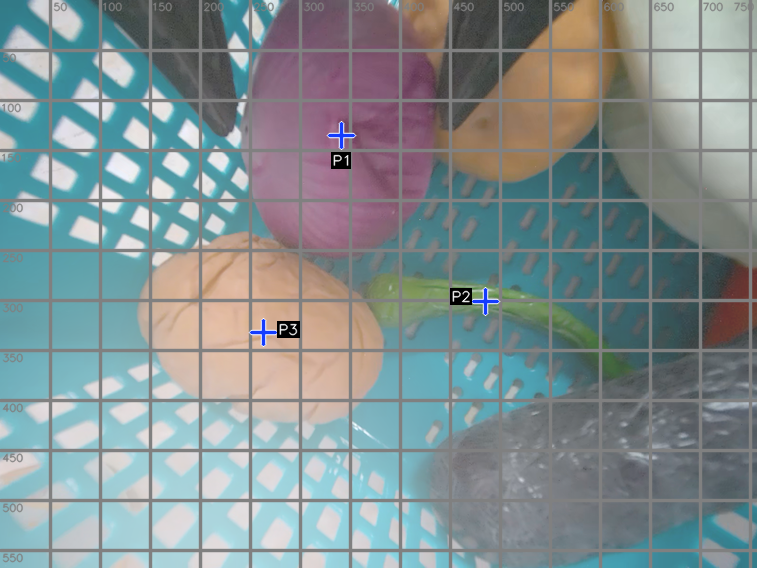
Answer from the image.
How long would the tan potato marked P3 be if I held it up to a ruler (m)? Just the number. 0.074
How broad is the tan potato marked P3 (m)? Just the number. 0.047
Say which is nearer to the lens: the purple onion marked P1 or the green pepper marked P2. purple onion
